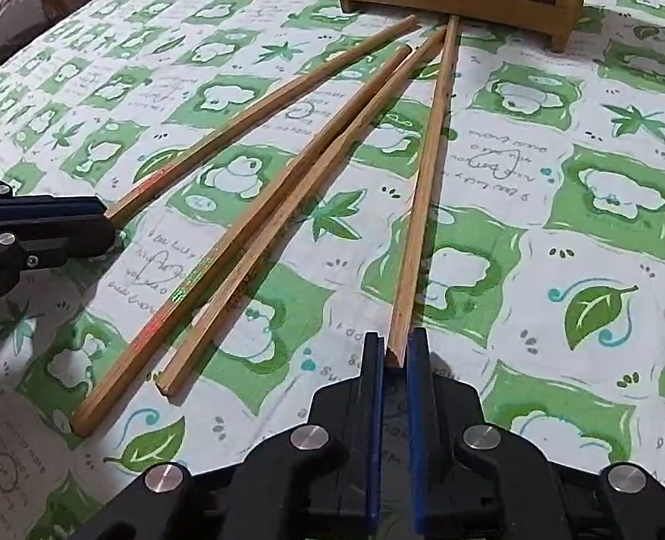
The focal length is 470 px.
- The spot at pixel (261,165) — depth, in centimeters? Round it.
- 18 centimeters
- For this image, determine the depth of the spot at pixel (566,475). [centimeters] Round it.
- 7 centimeters
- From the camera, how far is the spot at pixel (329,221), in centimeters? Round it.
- 16 centimeters
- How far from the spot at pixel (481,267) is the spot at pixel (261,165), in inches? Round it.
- 4 inches
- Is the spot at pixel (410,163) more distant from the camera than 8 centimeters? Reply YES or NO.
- YES
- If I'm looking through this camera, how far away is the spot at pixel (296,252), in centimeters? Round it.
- 15 centimeters
